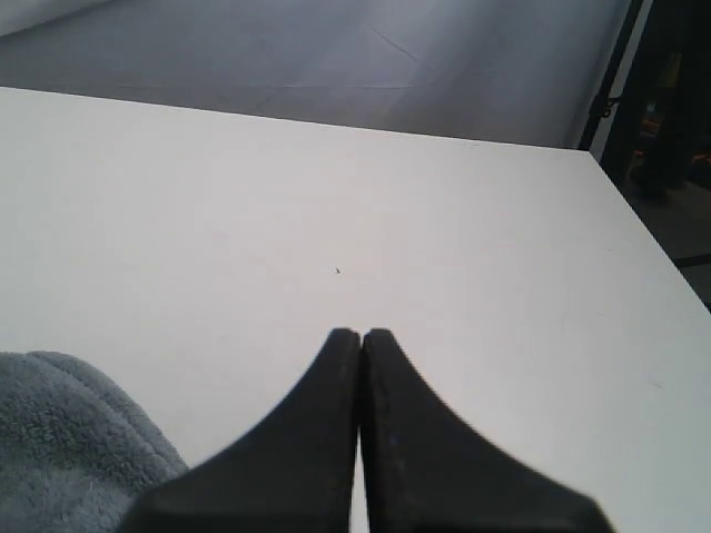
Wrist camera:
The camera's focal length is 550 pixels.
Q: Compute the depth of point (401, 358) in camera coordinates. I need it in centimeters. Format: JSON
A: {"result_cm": 10.1}
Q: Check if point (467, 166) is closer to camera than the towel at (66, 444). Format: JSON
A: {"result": false}
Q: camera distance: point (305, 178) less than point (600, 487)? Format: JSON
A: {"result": false}
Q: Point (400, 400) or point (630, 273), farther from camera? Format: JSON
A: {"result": "point (630, 273)"}
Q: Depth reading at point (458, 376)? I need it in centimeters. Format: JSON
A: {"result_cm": 36.1}
